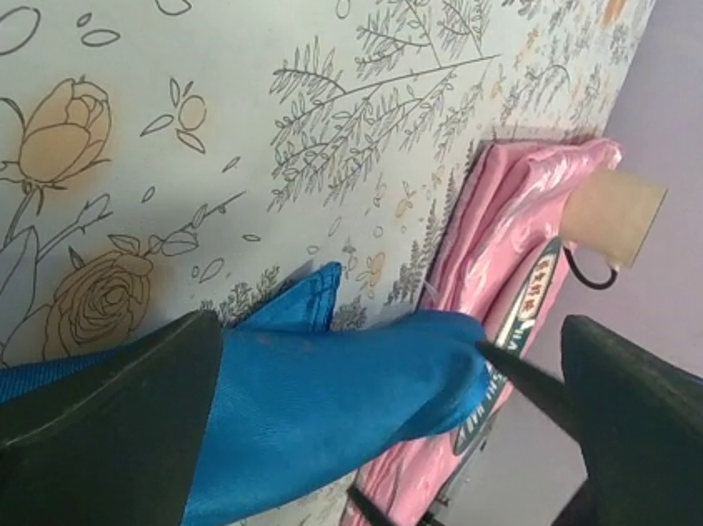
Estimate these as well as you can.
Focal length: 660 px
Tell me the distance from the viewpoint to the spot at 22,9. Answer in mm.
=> ~95 millimeters
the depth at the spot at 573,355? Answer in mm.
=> ~137 millimeters
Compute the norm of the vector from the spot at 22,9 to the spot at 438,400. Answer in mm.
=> ~204 millimeters
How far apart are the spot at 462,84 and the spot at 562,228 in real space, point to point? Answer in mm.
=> ~435 millimeters
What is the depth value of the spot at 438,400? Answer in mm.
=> ~259 millimeters
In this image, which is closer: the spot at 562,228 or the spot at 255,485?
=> the spot at 255,485
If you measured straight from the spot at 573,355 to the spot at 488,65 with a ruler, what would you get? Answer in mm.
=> ~180 millimeters
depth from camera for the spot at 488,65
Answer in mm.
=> ~282 millimeters
